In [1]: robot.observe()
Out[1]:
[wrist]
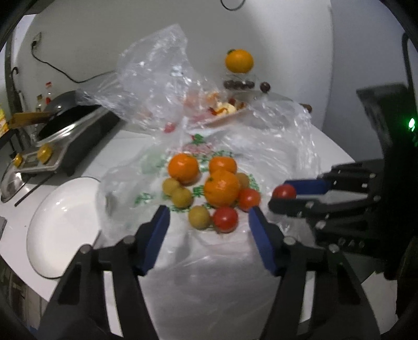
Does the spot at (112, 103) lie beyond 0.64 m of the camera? No
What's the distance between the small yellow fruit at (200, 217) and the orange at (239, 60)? 0.489 m
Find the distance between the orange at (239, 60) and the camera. 0.426 m
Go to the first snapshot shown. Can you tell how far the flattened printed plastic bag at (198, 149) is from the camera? 0.272 m
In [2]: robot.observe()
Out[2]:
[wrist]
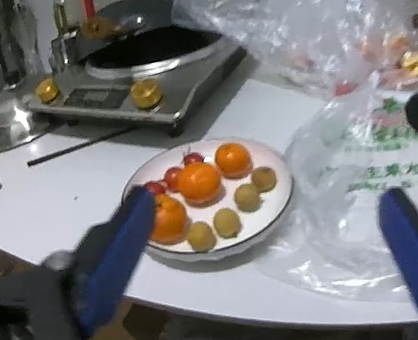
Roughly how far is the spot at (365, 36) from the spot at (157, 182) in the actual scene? 0.382 m
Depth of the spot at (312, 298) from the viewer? 0.254 m
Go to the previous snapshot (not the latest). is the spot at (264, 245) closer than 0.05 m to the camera No
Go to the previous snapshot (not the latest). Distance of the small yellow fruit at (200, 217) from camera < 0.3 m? Yes
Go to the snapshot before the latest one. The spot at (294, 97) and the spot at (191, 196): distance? 0.720 m
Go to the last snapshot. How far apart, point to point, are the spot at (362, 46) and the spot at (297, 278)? 0.378 m
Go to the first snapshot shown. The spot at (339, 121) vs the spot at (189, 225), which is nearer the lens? The spot at (189, 225)
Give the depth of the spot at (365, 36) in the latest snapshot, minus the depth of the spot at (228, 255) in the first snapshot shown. 0.321 m
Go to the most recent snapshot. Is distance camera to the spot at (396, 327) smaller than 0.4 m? Yes
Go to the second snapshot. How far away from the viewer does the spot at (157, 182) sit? 0.375 m
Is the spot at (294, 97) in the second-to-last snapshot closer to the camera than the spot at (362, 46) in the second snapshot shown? No
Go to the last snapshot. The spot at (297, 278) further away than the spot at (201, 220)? No
